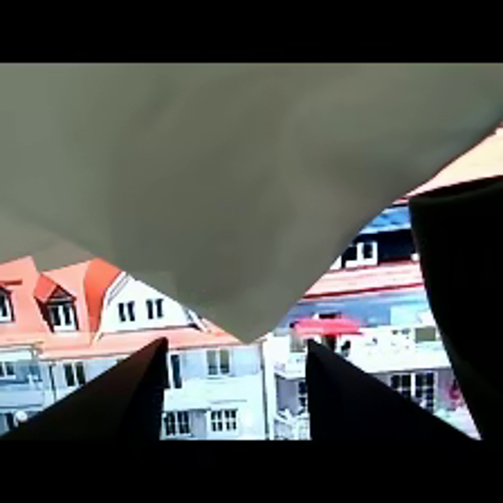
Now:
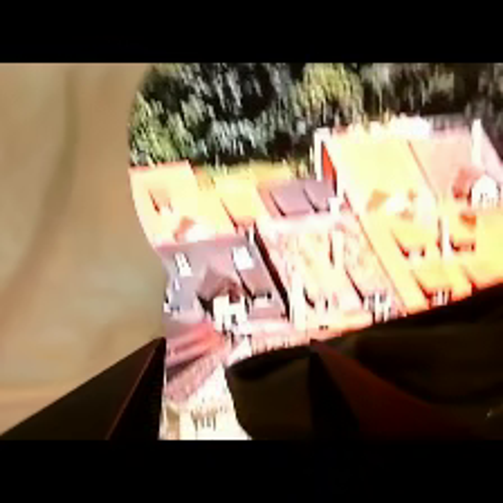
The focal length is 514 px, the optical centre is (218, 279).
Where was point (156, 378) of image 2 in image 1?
on the gripper
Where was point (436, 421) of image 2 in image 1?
on the gripper
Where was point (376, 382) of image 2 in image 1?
on the gripper
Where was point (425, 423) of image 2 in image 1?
on the gripper
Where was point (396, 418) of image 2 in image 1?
on the gripper
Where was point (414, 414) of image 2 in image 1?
on the gripper
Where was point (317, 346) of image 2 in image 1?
on the gripper
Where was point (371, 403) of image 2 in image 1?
on the gripper
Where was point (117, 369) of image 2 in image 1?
on the gripper
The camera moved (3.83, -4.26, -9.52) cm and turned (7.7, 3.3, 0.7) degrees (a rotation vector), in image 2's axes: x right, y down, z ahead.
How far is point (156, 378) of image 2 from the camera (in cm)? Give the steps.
Match in image 1: it moves with the camera, so can't triangulate
Depth ≈ 15.1 cm
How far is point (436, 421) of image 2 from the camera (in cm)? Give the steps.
Match in image 1: it moves with the camera, so can't triangulate
Depth ≈ 11.0 cm
